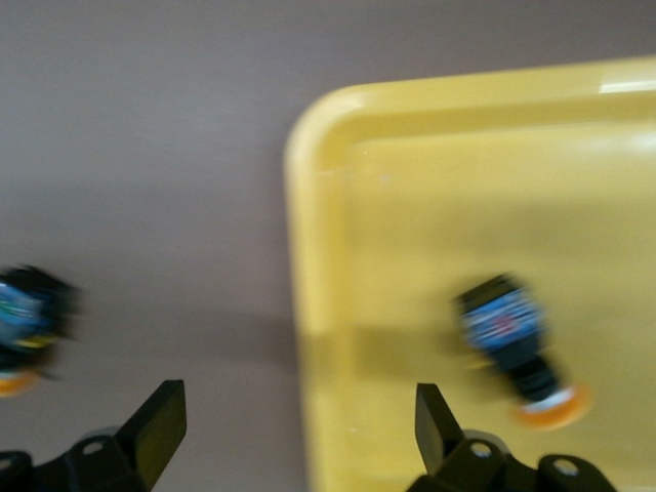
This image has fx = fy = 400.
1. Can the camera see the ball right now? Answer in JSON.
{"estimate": false}
2. Find the depth of pixel (515, 410). (Unit: centimeters) Answer in JSON.
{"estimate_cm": 24.2}
3. Point to the table, then give the depth in centimeters. Answer in JSON.
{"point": [185, 267], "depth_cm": 25.2}
4. How much distance lies between pixel (280, 356) and pixel (223, 138), point to point in centimeters? Answer in JSON.
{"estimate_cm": 13.9}
